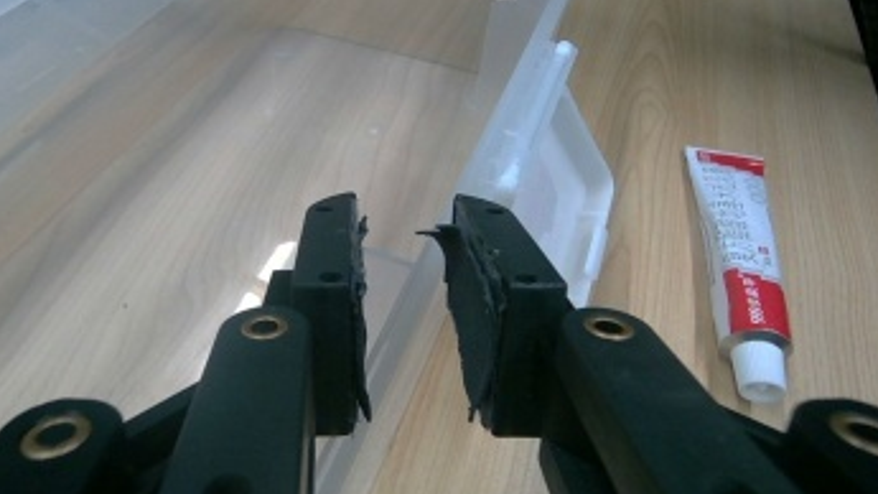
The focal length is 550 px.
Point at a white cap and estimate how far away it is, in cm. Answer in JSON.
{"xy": [757, 357], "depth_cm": 18.6}
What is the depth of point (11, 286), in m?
0.222
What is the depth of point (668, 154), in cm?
27.5
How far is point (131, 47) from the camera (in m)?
0.330
